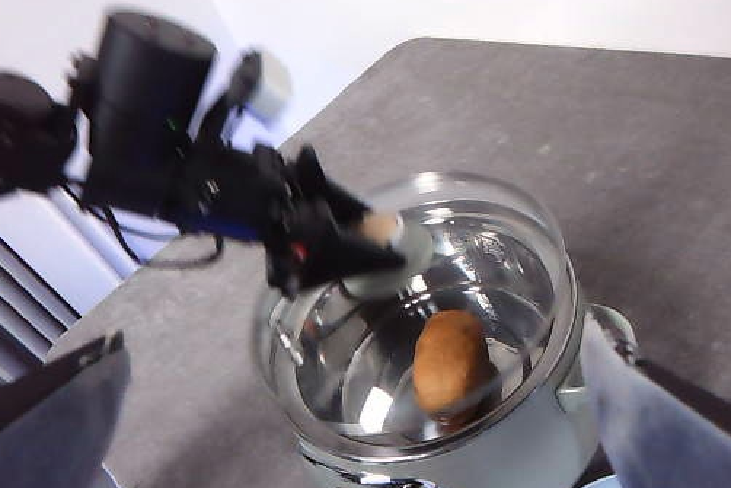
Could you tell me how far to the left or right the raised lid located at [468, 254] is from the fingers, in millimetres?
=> Right: 91 millimetres.
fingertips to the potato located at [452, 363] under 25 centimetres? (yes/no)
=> No.
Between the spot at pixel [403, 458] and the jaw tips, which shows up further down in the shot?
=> The spot at pixel [403, 458].
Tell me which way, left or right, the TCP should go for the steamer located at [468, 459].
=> Right.
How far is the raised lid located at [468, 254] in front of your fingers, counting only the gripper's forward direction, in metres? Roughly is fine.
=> 0.39 metres.
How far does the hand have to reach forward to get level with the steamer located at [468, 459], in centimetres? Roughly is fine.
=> 21 centimetres.
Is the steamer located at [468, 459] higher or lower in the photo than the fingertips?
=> Lower.
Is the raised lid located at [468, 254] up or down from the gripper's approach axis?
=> Down.
